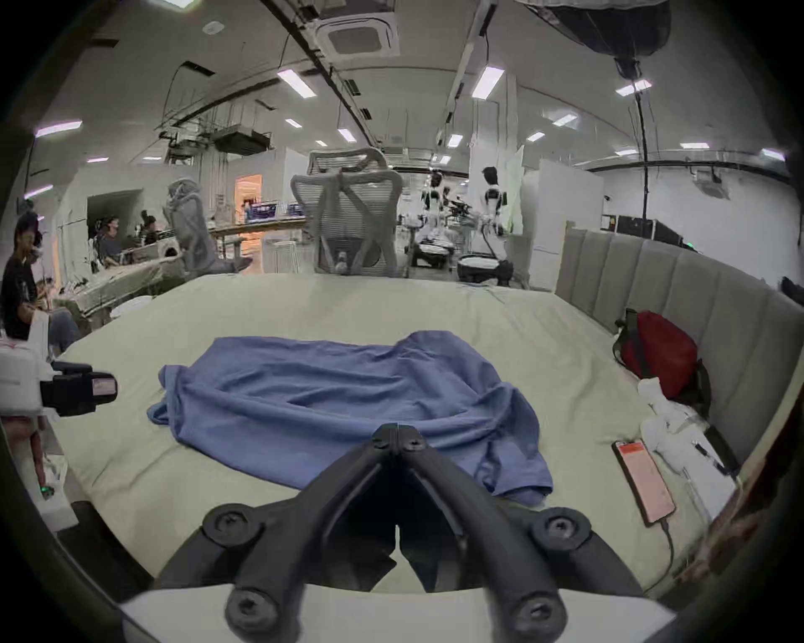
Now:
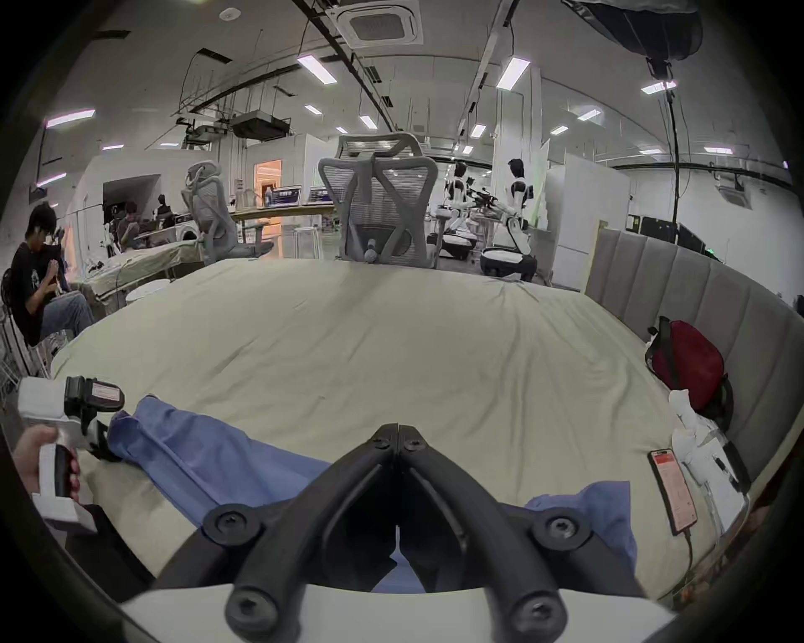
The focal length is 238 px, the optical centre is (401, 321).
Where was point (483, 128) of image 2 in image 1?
[459, 138]
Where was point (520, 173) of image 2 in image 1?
[494, 181]
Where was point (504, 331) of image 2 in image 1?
[466, 333]
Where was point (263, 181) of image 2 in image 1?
[244, 196]
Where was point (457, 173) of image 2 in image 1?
[433, 184]
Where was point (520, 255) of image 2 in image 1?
[496, 261]
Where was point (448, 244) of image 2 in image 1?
[425, 253]
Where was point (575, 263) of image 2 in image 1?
[551, 265]
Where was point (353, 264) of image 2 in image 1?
[325, 277]
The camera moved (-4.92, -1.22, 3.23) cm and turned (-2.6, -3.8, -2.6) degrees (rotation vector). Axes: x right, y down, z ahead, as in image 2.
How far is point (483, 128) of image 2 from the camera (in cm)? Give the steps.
Same point in image 1: (459, 138)
Lens distortion: too large to triangulate
Depth ~ 506.3 cm
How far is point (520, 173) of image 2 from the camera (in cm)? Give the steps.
Same point in image 1: (494, 181)
Lens distortion: too large to triangulate
Depth ~ 230.2 cm
